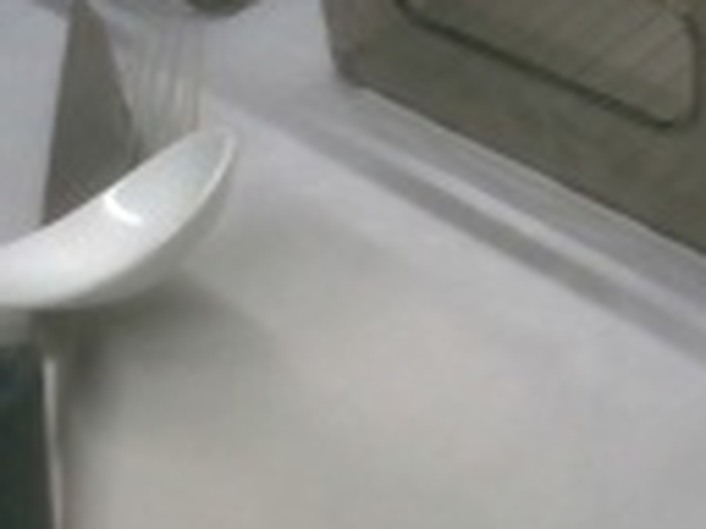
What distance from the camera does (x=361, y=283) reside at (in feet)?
0.89

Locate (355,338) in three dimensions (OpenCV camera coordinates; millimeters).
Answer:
(1, 16, 261)

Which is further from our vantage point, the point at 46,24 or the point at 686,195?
the point at 46,24

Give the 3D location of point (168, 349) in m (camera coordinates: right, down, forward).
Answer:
(-0.041, 0.019, 0.265)

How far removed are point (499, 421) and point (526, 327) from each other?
0.03m

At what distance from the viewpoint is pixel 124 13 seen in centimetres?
36.8

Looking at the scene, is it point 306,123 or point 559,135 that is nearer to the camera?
point 559,135

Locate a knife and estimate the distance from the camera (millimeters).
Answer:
(74, 135), 301 millimeters

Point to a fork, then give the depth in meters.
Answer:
[168, 85], 0.337 meters

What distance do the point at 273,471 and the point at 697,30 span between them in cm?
11.7

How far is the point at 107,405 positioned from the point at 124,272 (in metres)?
0.03

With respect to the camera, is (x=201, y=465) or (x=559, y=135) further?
(x=559, y=135)

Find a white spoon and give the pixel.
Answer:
[2,278]

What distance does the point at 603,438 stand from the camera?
0.23 meters

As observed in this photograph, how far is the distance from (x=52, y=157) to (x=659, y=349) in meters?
0.15

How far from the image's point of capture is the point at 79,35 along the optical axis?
1.083ft

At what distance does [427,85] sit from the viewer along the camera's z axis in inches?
11.89

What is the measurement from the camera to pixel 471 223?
28.2cm

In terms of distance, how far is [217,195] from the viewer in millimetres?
242

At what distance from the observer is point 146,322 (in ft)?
0.89
